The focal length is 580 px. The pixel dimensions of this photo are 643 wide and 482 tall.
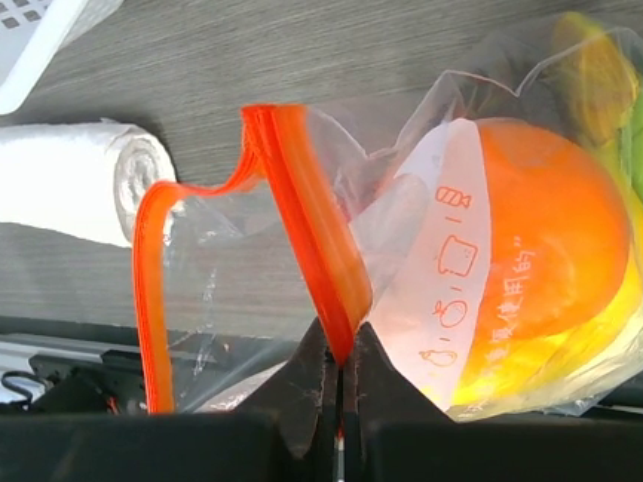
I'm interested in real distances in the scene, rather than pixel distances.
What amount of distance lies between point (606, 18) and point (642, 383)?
8.37 inches

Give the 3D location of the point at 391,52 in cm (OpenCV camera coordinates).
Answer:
(3.8, -10.1, 31.3)

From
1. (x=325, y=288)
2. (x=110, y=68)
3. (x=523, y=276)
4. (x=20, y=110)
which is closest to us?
(x=325, y=288)

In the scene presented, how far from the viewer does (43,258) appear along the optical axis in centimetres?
58.5

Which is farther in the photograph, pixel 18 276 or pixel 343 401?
pixel 18 276

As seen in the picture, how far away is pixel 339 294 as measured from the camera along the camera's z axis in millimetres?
120

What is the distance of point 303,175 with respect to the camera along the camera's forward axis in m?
0.12

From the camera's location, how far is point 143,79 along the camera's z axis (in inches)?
16.10

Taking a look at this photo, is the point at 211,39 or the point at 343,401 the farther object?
the point at 211,39

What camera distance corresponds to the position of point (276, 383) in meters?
0.10

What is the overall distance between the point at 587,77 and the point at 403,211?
0.12m

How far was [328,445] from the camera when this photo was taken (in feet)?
0.25

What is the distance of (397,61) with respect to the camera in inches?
12.32

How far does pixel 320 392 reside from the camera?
0.303 feet

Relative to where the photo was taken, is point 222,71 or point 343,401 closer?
point 343,401

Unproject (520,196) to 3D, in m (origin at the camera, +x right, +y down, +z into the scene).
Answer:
(0.059, -0.013, 0.169)

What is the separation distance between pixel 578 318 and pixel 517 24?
16.4cm

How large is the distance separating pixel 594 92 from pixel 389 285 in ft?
0.43

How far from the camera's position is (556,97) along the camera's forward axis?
23.2 cm

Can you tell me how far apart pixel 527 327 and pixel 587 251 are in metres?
0.03

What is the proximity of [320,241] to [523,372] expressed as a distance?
90mm

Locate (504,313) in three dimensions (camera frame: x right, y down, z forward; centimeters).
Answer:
(5.3, 2.1, 16.5)

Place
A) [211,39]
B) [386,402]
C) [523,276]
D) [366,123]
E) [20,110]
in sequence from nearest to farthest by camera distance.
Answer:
[386,402] < [523,276] < [366,123] < [211,39] < [20,110]
